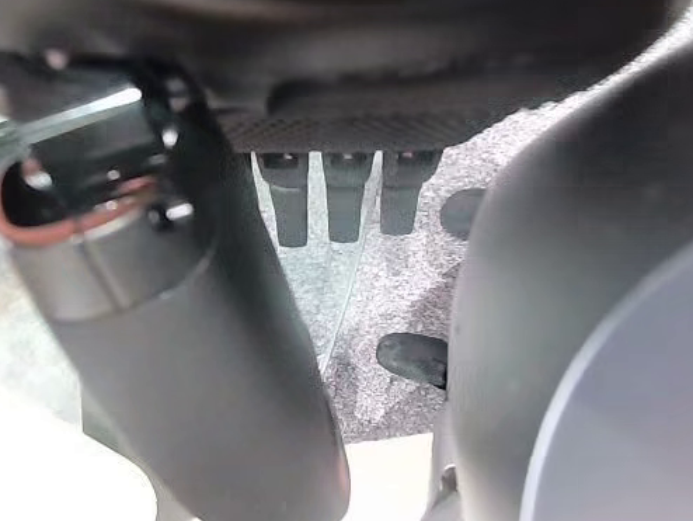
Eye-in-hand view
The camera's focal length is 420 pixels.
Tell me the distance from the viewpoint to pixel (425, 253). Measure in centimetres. About 63.0 centimetres
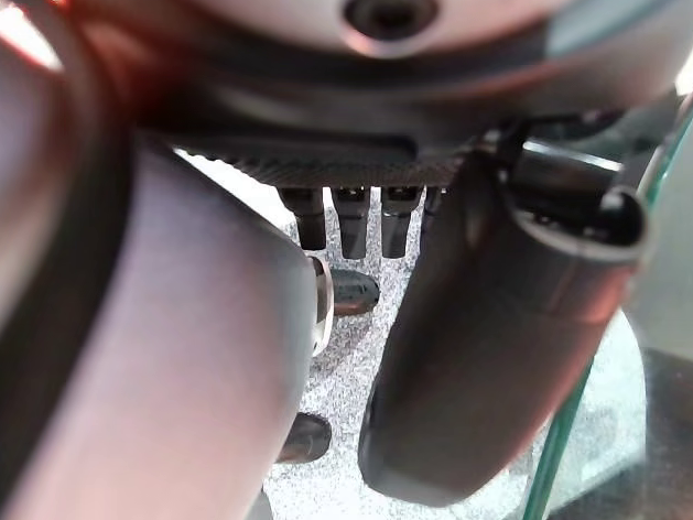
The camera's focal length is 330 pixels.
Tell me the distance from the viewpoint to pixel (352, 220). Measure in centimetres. About 18.9 centimetres
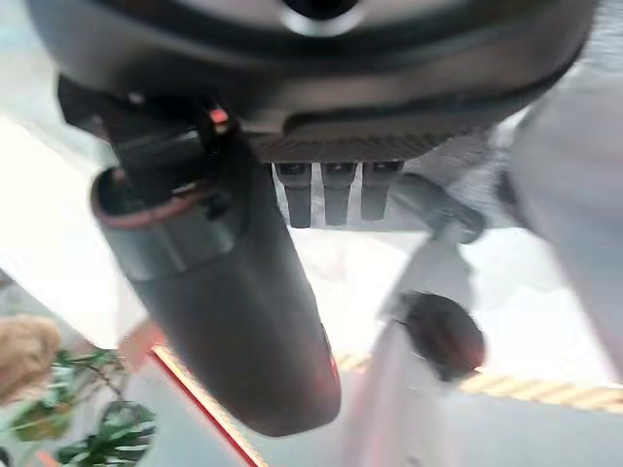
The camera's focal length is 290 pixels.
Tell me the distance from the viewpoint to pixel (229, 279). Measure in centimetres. About 6.9 centimetres
